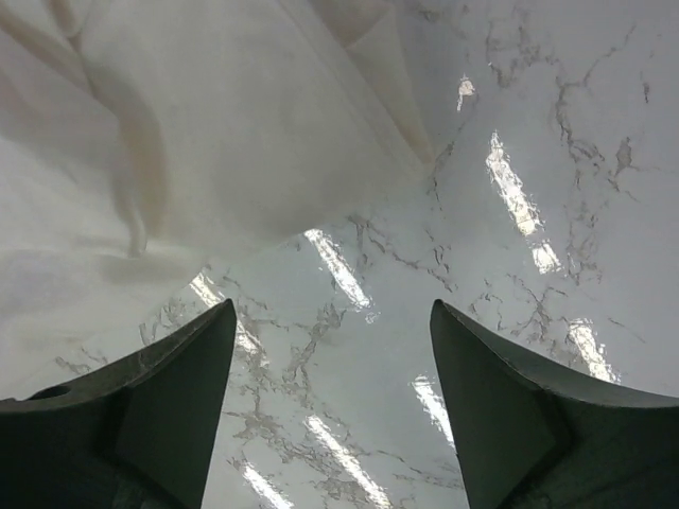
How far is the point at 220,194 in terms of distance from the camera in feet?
0.56

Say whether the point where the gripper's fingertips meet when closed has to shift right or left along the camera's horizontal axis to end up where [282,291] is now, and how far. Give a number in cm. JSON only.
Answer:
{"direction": "left", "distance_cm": 2.5}

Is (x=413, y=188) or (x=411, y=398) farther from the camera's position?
(x=411, y=398)

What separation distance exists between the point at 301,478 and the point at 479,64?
0.25 m

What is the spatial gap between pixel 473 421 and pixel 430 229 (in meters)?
0.09

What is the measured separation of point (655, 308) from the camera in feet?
0.57

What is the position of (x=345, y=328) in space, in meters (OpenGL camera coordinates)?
(0.004, -0.036, -0.204)

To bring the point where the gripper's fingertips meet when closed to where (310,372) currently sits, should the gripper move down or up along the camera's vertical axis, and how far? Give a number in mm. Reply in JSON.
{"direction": "down", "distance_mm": 42}

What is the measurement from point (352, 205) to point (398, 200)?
19mm

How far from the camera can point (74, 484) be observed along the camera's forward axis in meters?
0.06

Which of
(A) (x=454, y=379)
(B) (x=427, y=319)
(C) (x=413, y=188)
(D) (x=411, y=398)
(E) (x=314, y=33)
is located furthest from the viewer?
(D) (x=411, y=398)

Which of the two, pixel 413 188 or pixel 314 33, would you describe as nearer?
pixel 314 33

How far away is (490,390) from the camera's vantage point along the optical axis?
0.306ft

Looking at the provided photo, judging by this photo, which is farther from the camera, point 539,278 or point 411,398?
point 411,398

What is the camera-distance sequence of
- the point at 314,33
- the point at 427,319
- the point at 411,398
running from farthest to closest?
the point at 411,398 → the point at 427,319 → the point at 314,33

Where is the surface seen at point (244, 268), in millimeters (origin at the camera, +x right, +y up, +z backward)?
(-44, -6, -198)

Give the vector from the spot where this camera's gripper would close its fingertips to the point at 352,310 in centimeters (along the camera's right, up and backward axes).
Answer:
(0.9, -0.5, -5.0)

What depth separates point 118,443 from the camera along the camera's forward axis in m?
0.07

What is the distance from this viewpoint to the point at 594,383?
0.08 m

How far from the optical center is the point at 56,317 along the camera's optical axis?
20.7cm

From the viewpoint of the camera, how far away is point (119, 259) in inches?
7.20

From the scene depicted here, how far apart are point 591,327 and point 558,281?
0.03 metres

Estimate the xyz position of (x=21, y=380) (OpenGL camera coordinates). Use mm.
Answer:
(-200, -79, -259)

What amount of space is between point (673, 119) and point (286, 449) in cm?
24.7

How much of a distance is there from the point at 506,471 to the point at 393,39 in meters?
0.14

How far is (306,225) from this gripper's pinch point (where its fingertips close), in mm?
47

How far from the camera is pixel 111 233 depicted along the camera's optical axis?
161mm
